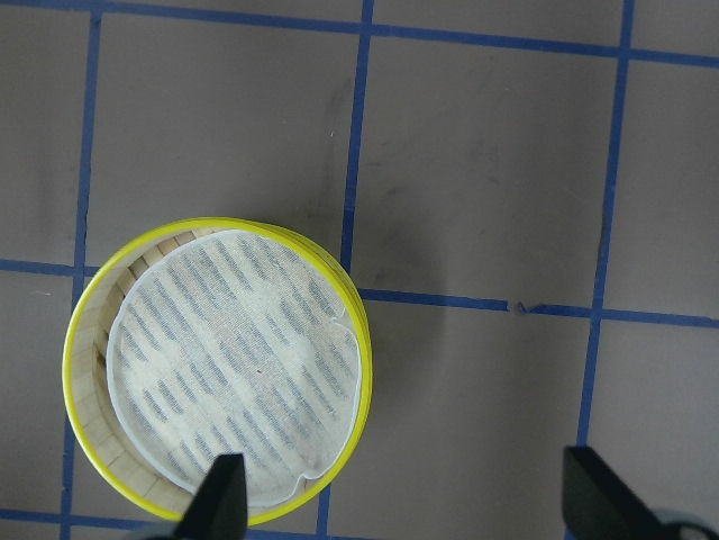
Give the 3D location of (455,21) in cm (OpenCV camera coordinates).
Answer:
(8.1, -22.2, 47.2)

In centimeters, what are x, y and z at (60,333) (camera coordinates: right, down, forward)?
(-28.7, 6.3, 48.5)

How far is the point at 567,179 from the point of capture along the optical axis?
481 mm

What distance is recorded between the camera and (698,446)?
49.7 centimetres

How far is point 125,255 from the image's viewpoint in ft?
1.20

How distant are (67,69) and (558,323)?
510 mm

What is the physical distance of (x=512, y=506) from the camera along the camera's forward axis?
498 mm

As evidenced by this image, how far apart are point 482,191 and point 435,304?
113 millimetres

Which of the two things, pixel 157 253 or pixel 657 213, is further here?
pixel 657 213

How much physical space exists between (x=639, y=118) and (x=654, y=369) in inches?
9.27

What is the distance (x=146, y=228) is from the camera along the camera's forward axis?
1.576ft

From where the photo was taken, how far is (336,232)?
48.1 cm

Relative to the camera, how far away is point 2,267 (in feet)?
1.57

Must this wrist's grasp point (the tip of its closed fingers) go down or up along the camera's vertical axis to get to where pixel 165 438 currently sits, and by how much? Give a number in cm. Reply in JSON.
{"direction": "down", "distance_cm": 7.4}

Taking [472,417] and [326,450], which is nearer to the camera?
[326,450]

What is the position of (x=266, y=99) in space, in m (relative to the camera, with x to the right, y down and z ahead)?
(-0.091, -0.152, 0.474)

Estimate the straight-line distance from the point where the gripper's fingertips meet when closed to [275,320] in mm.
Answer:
253

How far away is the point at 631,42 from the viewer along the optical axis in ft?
1.55

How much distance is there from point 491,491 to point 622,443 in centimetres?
13.4

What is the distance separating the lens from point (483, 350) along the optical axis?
0.49 meters

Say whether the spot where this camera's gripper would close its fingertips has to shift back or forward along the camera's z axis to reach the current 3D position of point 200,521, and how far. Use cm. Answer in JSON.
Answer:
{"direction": "back", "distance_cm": 4.8}

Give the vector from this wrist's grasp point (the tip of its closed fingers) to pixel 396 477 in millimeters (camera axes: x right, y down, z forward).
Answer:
(18, 141, 336)

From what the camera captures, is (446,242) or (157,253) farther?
(446,242)

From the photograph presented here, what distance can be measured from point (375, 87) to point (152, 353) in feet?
0.98

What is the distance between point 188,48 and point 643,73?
0.42 metres
